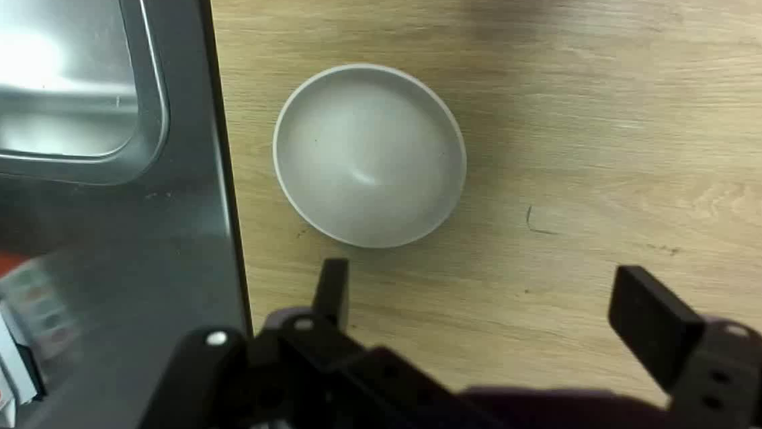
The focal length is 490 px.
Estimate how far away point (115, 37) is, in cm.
41.1
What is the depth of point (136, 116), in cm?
44.7
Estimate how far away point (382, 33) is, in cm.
37.7
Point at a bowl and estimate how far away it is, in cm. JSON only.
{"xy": [369, 154], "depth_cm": 42.2}
